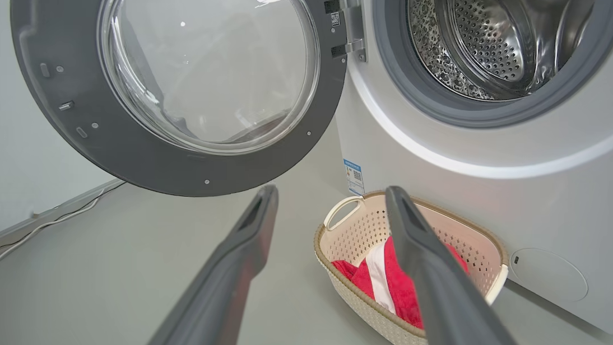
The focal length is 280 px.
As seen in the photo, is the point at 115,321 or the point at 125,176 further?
the point at 115,321

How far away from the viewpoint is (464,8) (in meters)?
0.589

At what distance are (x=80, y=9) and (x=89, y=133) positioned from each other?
0.450 ft

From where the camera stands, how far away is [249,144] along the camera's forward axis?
40.8 cm

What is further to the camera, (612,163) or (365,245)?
(365,245)

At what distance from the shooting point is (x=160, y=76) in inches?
13.11

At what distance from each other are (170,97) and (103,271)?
0.616 m

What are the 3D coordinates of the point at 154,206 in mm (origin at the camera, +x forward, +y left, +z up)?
(904, 489, -110)

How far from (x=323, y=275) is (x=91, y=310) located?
52.9 centimetres

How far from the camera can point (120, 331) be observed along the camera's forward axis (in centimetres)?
56.9

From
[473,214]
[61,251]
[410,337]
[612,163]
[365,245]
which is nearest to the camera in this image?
[612,163]

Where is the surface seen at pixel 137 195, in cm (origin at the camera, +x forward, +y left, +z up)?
(97.9, 59.1, -7.8)

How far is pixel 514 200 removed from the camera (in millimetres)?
369

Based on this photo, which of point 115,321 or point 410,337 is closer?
point 410,337

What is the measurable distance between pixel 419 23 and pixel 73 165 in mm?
1086

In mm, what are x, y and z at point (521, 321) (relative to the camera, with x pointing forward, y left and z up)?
(414, -340, -236)

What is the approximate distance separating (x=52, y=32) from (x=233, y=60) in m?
0.188

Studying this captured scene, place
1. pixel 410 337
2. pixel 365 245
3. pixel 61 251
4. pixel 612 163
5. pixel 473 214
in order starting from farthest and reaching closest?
pixel 61 251
pixel 365 245
pixel 473 214
pixel 410 337
pixel 612 163

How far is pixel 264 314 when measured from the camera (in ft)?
1.756

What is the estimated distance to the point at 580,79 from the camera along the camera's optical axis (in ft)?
0.850

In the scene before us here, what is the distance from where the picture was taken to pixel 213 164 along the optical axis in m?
0.431

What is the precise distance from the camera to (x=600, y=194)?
27.9cm

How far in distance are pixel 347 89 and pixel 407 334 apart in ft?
1.388
